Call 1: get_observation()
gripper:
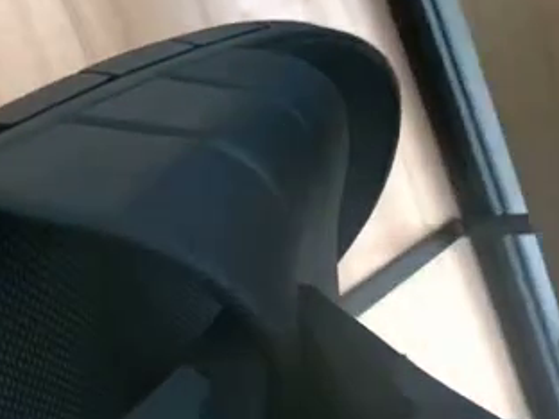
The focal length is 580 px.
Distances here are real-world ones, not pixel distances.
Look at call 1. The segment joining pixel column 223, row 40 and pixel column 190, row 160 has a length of 2.1 in.
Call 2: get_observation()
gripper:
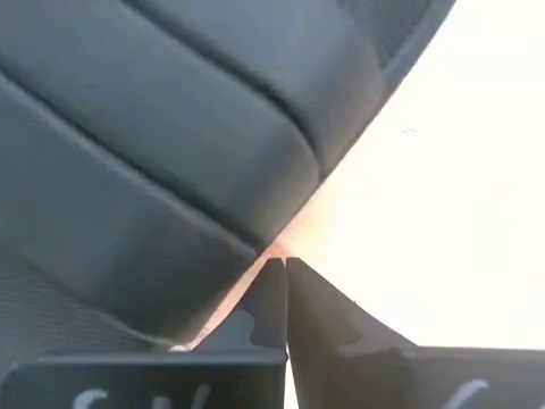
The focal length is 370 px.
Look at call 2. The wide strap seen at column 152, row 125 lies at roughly 5.0 in from the camera.
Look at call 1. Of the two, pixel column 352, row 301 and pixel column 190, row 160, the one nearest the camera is pixel column 190, row 160.
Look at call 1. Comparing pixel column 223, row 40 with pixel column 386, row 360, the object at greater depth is pixel column 223, row 40.
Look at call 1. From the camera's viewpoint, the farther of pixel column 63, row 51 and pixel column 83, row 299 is pixel column 63, row 51.
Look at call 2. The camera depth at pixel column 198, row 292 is 5.4 in.
